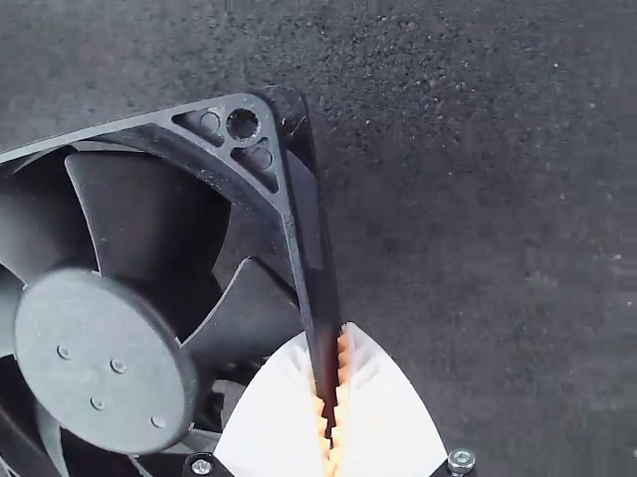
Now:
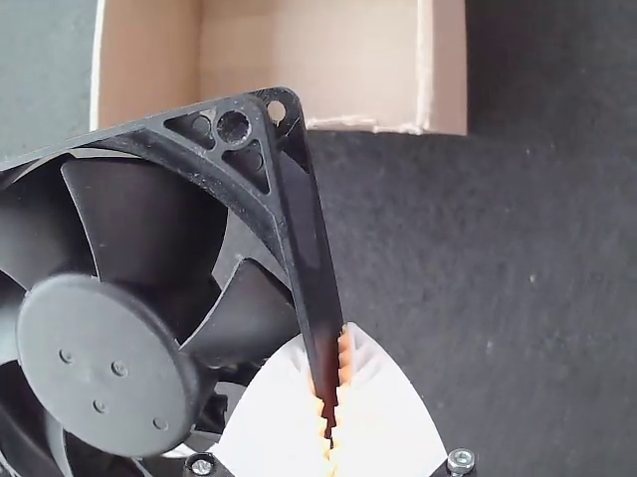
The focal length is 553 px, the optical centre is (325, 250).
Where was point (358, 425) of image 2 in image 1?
moved
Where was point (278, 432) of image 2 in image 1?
moved
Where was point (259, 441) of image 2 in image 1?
moved
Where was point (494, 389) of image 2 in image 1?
out of view
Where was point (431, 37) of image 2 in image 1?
out of view
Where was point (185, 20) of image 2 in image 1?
out of view
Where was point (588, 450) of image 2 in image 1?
out of view
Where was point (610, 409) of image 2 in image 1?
out of view
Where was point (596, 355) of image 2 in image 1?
out of view
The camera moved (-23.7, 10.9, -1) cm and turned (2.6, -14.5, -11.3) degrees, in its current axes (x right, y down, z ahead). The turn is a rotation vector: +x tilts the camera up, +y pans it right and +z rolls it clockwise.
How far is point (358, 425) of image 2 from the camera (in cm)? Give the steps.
Match in image 1: it moved, so can't triangulate
Depth by eye ≈ 11.2 cm
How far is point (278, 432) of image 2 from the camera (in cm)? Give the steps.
Match in image 1: it moved, so can't triangulate
Depth by eye ≈ 11.0 cm
